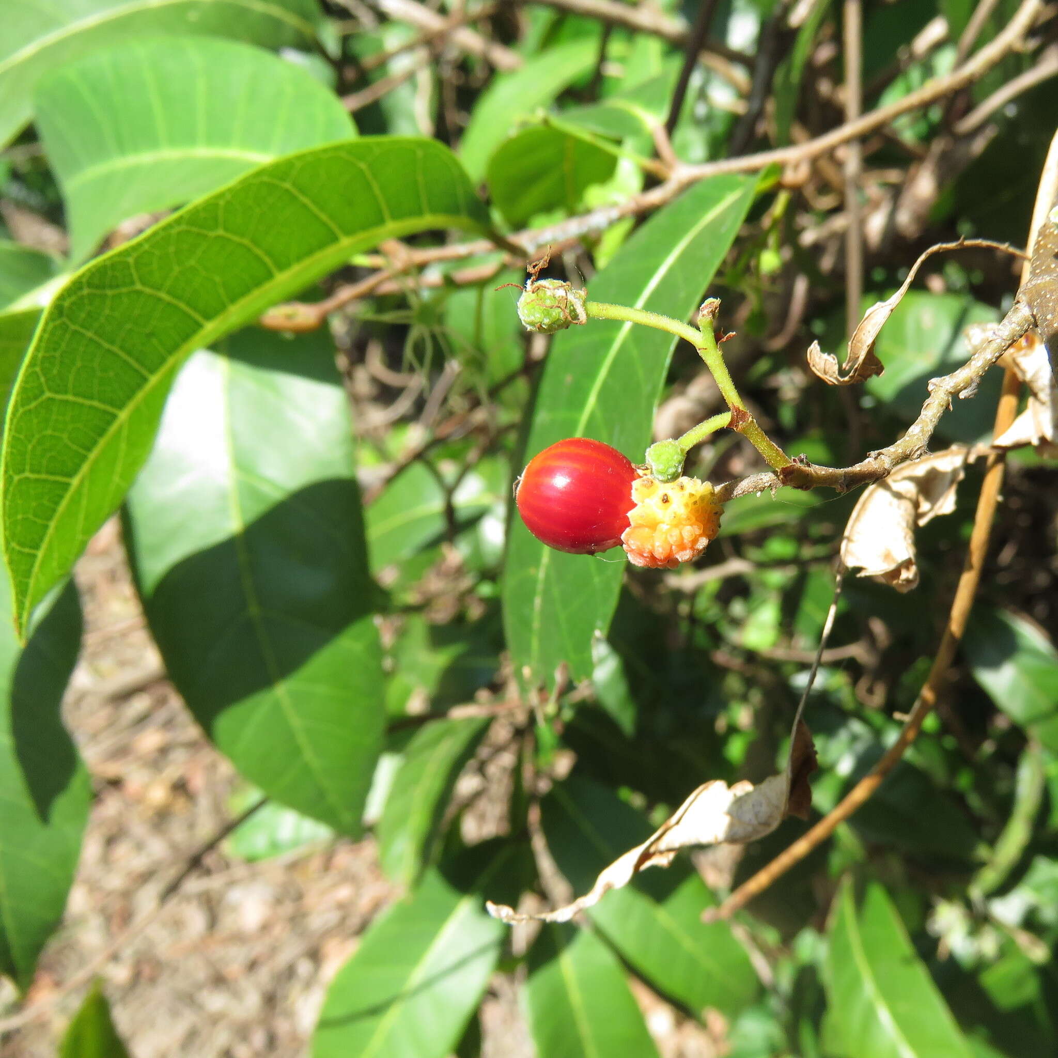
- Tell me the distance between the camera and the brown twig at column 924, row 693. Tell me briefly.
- The depth is 14.2 cm.
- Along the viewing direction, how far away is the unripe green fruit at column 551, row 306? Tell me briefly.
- Maybe 10.9 cm.
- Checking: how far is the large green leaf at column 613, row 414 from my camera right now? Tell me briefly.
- About 15.2 cm.
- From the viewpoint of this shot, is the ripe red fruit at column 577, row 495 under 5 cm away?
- no
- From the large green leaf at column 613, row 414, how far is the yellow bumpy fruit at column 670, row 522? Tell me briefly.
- 4.6 cm or so.
